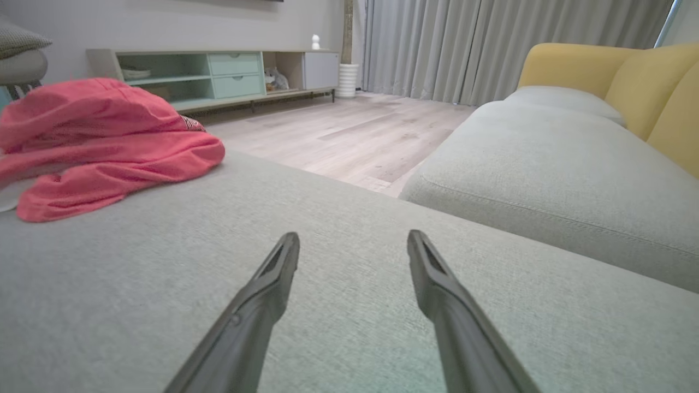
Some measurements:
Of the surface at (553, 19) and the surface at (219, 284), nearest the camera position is the surface at (219, 284).
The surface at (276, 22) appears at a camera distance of 242.6 centimetres.
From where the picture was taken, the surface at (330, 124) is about 212.5 centimetres away.
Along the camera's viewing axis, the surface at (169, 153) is 32.7 centimetres out.
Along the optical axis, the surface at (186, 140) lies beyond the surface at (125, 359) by 20.9 centimetres.
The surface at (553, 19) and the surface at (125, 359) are 366.4 centimetres apart.
